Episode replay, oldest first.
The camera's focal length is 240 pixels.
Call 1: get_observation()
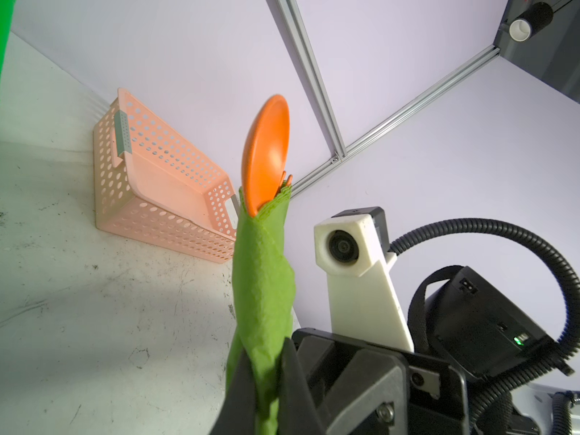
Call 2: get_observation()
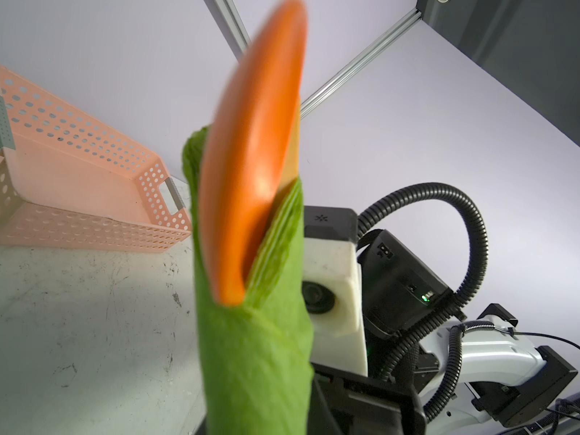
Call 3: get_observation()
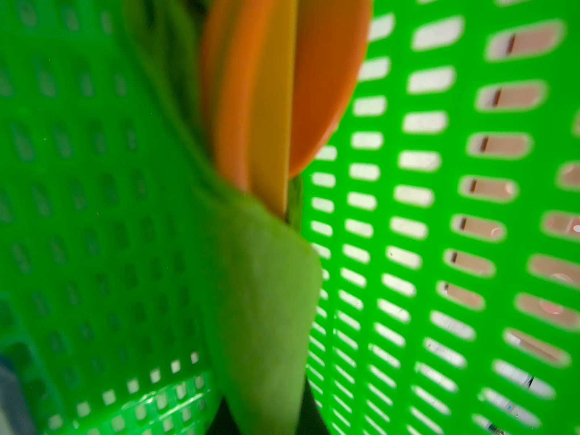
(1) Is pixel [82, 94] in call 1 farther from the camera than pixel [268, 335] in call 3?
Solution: Yes
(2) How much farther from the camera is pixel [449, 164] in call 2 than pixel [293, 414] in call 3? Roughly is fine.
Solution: 70 centimeters
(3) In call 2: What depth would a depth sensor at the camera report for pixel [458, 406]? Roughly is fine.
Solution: Around 36 centimeters
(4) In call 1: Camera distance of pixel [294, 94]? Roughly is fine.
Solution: Around 65 centimeters
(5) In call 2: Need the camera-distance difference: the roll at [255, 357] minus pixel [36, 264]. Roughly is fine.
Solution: Around -21 centimeters
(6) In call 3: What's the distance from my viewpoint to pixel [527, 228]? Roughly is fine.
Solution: Around 7 centimeters
